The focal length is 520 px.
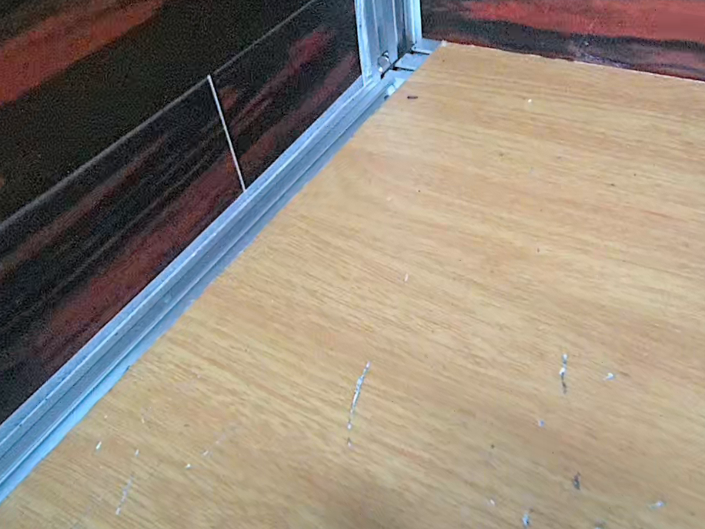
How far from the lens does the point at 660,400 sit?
0.191m

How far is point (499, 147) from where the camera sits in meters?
0.326

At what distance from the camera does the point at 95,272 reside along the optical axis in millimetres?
309

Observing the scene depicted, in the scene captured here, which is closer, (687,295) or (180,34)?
(687,295)

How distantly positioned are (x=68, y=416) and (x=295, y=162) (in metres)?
0.186

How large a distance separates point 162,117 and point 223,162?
5.2 centimetres

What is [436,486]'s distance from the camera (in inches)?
7.17

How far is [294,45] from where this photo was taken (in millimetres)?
400

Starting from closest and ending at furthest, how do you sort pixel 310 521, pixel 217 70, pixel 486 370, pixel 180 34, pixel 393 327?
pixel 310 521, pixel 486 370, pixel 393 327, pixel 180 34, pixel 217 70

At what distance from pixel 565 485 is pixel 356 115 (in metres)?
0.278

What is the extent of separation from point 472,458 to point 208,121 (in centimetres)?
26.3

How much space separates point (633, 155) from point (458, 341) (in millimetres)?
169

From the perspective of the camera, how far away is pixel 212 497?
194 millimetres

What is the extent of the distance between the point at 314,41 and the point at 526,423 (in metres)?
0.324

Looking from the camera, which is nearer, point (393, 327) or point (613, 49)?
point (393, 327)

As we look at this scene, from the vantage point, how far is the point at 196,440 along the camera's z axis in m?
0.213

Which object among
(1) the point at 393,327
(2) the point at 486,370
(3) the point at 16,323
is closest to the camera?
(2) the point at 486,370

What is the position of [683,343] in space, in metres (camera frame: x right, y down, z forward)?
(0.141, 0.032, 0.206)

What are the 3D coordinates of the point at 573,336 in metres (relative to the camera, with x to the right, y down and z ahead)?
(0.098, 0.030, 0.218)

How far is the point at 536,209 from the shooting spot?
0.916 feet

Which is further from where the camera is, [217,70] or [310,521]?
[217,70]

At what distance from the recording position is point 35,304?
0.934 ft

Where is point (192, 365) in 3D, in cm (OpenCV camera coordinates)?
(-7.1, 4.4, 24.3)
